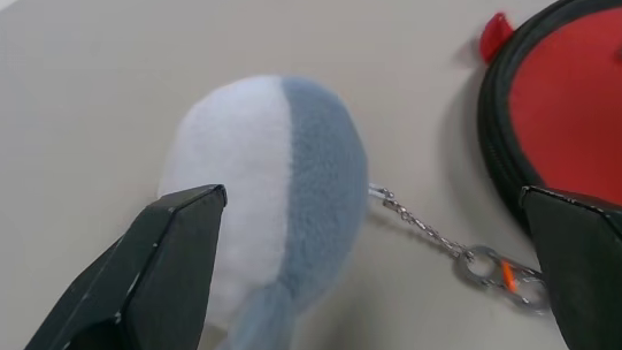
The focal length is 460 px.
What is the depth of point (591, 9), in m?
0.210
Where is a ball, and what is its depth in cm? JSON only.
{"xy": [263, 183], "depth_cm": 12.3}
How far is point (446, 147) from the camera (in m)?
0.193
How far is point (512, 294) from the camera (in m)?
0.153
